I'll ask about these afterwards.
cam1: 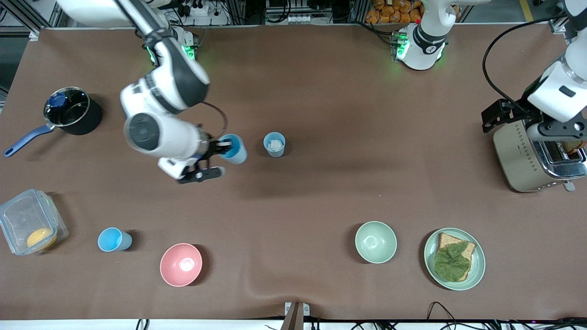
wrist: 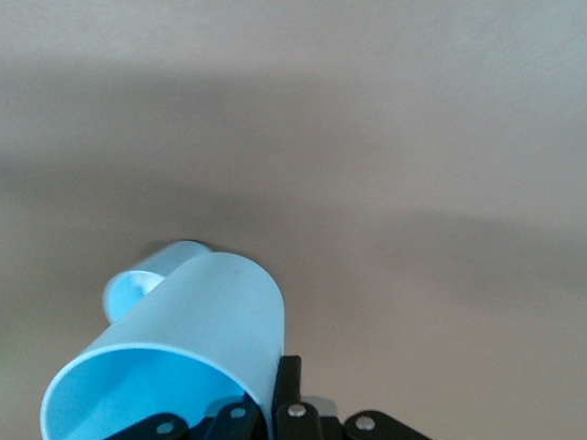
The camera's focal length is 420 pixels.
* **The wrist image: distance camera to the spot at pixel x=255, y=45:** 31.7 centimetres
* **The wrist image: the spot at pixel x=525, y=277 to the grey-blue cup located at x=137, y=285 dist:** 31.6 centimetres
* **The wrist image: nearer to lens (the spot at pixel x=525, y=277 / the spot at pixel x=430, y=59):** The spot at pixel x=430, y=59
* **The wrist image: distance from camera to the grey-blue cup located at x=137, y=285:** 32.6 centimetres
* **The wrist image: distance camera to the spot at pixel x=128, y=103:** 35.1 centimetres
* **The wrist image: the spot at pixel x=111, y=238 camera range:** 40.4 centimetres
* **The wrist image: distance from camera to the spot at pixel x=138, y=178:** 37.5 centimetres
